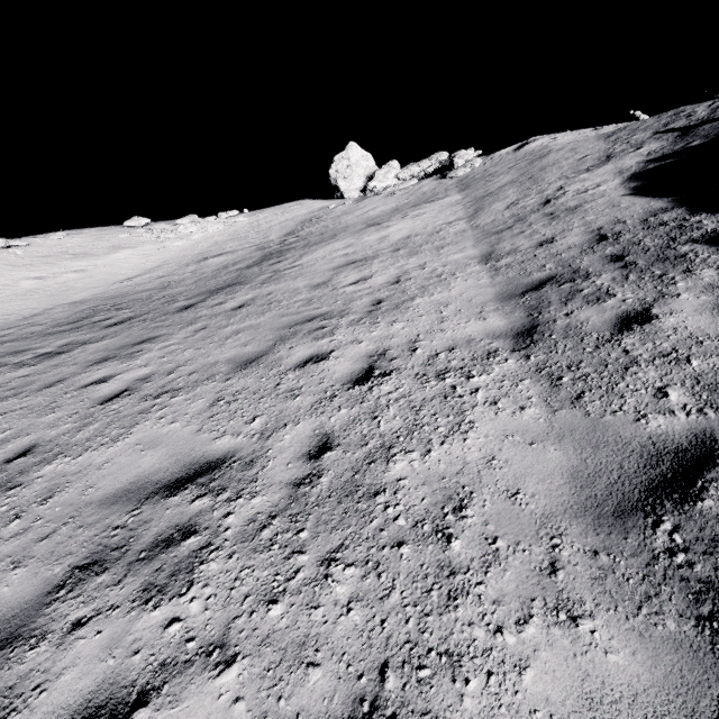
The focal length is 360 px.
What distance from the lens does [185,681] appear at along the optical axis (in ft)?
6.54

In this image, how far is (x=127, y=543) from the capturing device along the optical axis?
9.77 feet

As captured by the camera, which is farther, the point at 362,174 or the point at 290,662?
the point at 362,174

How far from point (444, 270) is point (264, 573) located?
713cm

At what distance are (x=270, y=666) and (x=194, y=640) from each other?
54 cm

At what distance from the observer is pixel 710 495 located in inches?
92.5

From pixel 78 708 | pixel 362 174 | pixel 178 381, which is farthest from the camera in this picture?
pixel 362 174

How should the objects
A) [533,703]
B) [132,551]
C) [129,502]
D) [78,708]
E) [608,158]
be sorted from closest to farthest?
1. [533,703]
2. [78,708]
3. [132,551]
4. [129,502]
5. [608,158]

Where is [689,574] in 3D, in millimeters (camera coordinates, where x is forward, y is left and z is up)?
(1999, -1833, -1196)

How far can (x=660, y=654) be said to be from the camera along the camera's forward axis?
1.74 m

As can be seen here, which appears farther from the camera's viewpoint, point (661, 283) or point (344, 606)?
point (661, 283)

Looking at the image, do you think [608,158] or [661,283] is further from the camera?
[608,158]

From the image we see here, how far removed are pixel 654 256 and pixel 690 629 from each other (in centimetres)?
568

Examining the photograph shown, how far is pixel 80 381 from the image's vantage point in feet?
21.7

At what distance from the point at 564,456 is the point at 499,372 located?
1.39 m

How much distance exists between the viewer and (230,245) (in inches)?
760

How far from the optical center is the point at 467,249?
9.04 meters

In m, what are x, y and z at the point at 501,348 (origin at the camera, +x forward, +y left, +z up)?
(4.61, -1.82, 0.14)

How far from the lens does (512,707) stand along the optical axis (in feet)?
5.46

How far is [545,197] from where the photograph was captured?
1086 centimetres

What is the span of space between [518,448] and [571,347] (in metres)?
1.81

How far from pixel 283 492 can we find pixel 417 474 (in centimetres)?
118

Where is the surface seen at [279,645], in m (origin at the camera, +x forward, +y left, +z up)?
(2.07, 0.46, -1.65)
